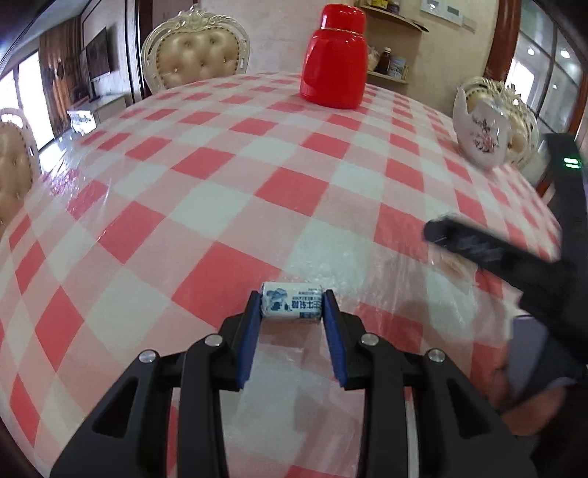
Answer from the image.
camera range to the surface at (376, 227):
19.0cm
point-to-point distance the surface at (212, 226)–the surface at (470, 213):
30.4cm
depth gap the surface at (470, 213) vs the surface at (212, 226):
5.8cm
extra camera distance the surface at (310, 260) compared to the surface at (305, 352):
4.1cm
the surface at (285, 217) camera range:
18.5cm
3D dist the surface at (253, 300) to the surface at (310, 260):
6.3cm
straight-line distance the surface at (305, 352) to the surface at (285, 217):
10.7cm
